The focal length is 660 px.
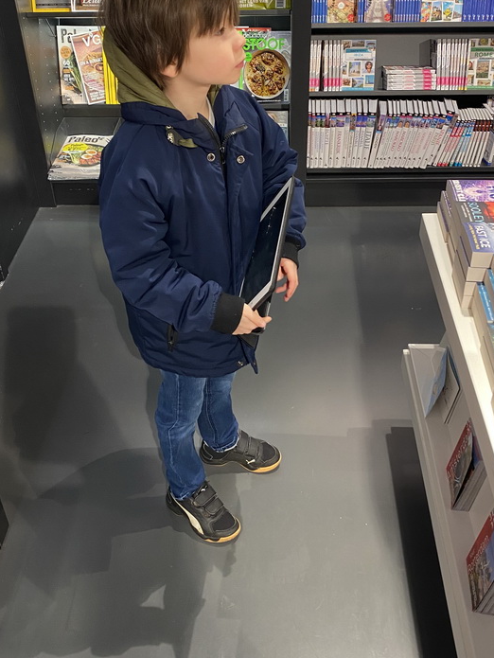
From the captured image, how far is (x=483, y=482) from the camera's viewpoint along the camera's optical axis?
1652mm

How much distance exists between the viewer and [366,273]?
2970 mm

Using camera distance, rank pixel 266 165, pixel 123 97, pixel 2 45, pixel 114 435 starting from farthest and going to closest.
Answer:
pixel 2 45
pixel 114 435
pixel 266 165
pixel 123 97

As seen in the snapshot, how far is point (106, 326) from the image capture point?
271 cm

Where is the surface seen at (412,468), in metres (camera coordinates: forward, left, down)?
(2.10, -0.52, 0.43)

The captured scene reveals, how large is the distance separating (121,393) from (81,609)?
812mm

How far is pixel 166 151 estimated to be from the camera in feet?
4.16

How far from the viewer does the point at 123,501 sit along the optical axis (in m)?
2.03

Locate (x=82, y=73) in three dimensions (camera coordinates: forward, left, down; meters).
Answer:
(3.29, 0.83, -1.29)

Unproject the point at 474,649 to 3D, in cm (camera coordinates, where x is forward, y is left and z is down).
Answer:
(148, -49, 69)

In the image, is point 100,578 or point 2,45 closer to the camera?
point 100,578

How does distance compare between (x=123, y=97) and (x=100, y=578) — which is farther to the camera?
(x=100, y=578)

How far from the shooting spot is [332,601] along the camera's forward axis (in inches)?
69.3

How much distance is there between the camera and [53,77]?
3.28 m

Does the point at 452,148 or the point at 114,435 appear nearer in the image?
the point at 114,435

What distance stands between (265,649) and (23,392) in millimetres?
1268

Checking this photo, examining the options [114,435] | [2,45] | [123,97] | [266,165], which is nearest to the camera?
[123,97]

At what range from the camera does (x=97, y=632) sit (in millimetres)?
1710

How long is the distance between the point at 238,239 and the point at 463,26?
2.25 metres

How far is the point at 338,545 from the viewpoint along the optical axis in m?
1.89

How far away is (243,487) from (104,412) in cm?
59

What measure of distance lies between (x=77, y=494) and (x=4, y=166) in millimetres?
1628

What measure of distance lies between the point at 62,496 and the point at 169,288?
1.04 metres
